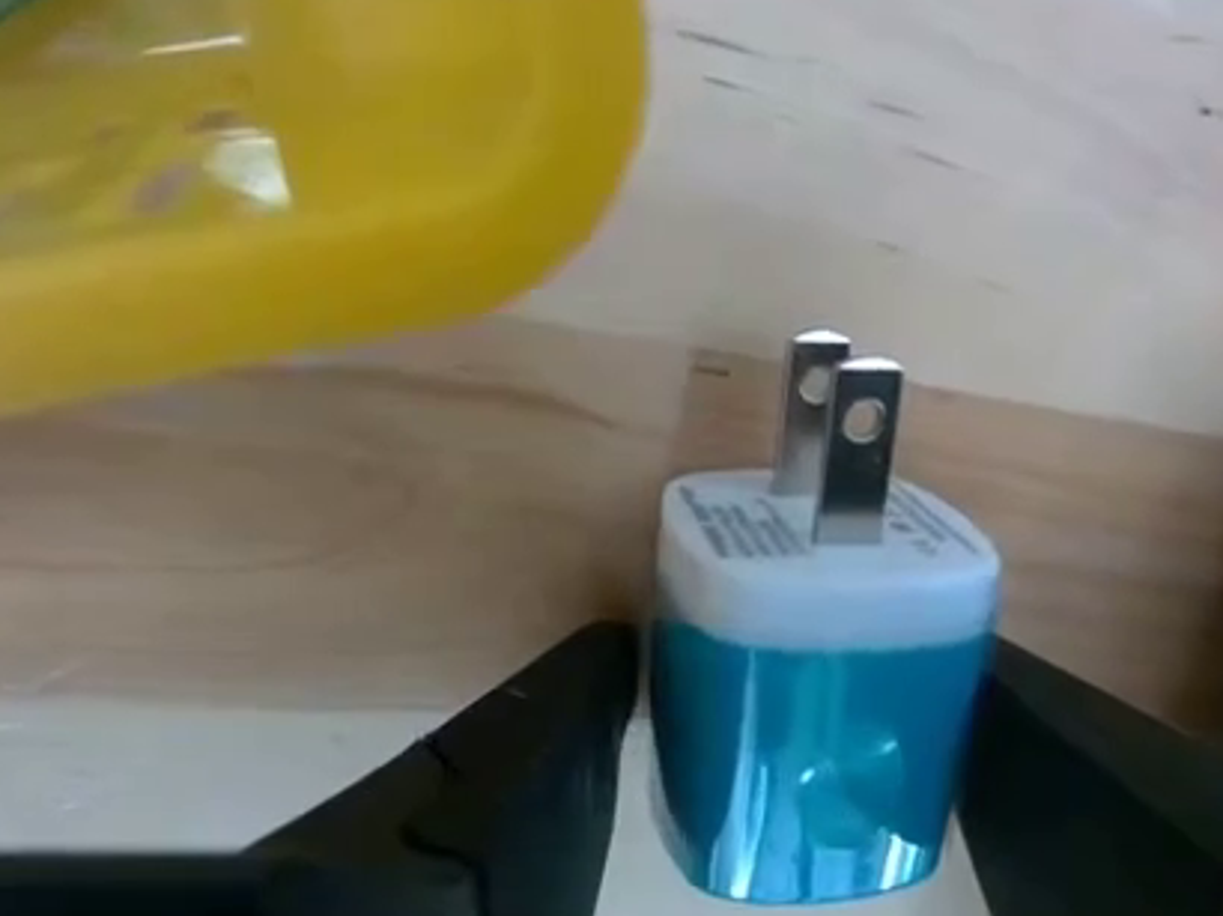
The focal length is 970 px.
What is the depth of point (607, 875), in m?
0.12
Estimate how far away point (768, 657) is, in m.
0.08
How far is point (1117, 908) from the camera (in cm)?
6.7
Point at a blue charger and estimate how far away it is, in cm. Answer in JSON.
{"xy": [818, 687], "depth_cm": 8.4}
